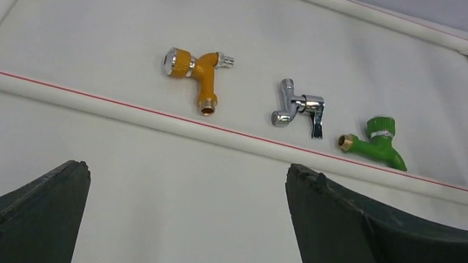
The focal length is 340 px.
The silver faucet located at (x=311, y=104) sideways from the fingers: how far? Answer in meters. right by 0.175
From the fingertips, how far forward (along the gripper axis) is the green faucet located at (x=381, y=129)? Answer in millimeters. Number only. 234
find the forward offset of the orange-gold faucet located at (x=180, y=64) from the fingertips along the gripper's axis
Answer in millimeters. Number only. 273
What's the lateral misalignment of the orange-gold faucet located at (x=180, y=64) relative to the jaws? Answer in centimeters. left by 1.2
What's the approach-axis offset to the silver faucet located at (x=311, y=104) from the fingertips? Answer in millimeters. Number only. 259
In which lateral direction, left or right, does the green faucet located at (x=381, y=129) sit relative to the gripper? right
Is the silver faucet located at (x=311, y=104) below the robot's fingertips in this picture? no
